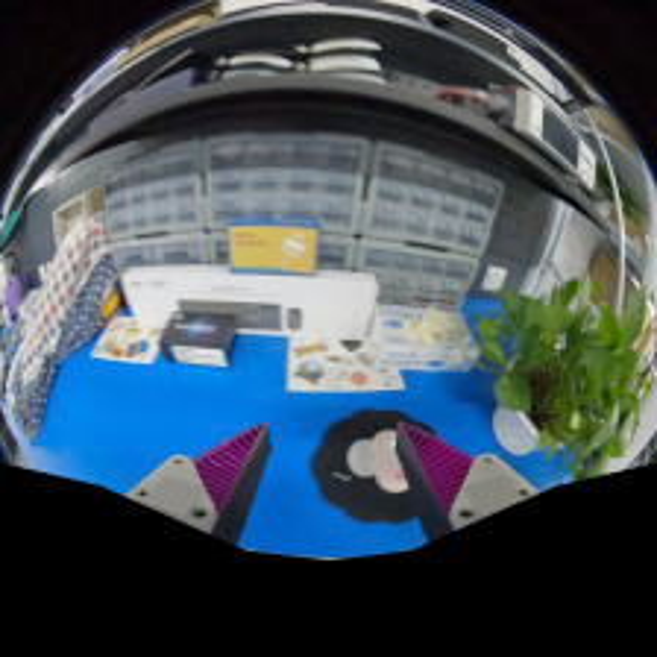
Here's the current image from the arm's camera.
Estimate how far from the lens the point at (365, 224) is.
0.442 m
For this image, determine the depth of the point at (406, 526).
0.260 m
Can you tell how far the point at (189, 318) is from the camera?
0.458 m
the point at (159, 239) vs the point at (368, 142), which is further away
the point at (159, 239)
How far into the scene is the point at (233, 283), counting from the camera?
0.438 m
